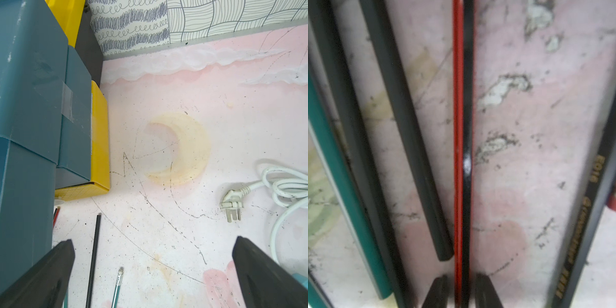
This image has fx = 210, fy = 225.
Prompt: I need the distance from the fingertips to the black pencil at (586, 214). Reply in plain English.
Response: Roughly 60mm.

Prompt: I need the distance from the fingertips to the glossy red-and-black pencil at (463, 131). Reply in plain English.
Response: Roughly 67mm.

